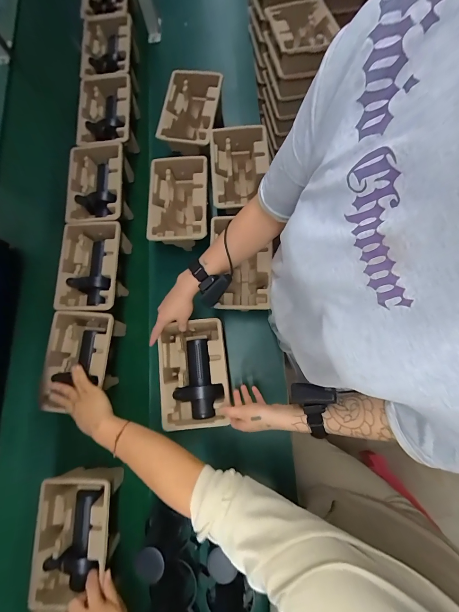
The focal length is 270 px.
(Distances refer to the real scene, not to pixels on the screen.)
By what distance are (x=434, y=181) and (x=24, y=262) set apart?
0.984 m

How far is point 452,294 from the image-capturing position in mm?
174

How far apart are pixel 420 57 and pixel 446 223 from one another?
0.363ft

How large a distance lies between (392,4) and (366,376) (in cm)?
28.0

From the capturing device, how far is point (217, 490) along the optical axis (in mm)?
439

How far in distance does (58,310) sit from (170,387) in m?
0.322

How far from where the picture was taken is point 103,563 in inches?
20.52

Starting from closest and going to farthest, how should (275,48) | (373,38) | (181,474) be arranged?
(373,38)
(181,474)
(275,48)

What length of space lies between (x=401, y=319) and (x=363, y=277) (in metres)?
0.045

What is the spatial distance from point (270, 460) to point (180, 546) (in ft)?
0.869

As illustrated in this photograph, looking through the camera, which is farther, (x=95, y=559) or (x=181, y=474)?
(x=95, y=559)

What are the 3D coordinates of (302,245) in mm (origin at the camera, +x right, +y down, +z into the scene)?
(77, -65, 285)

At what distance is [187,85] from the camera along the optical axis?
718mm

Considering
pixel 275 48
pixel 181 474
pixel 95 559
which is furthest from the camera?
pixel 275 48

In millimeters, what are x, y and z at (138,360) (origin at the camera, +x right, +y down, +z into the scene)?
(-285, 170, 838)

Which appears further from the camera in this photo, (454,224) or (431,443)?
(431,443)

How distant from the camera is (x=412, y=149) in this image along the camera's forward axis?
177 mm

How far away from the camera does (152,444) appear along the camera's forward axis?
0.487m

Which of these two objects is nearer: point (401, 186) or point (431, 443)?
point (401, 186)

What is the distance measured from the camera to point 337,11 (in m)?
0.669

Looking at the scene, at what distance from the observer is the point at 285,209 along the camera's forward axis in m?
0.389

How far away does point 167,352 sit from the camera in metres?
0.599

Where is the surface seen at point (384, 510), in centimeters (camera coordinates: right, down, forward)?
(38.0, 49.9, 65.4)
